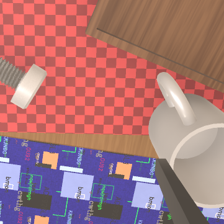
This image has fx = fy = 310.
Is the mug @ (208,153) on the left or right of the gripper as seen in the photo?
Right.

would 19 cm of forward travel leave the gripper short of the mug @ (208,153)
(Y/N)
N.

